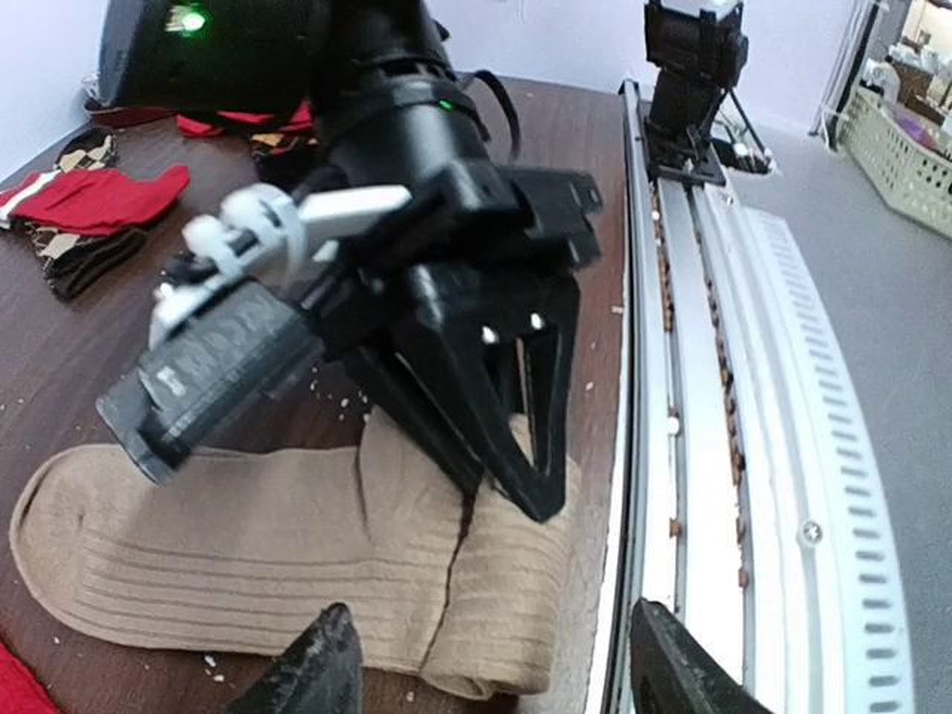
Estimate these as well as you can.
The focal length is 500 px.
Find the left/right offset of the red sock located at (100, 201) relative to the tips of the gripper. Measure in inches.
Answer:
Left 12.2 inches.
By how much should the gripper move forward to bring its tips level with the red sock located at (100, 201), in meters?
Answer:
0.255 meters.
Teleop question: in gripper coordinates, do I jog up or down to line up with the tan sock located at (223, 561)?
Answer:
Down.
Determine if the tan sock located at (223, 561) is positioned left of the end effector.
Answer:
Yep.
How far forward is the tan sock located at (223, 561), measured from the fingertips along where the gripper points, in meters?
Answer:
0.049 meters.
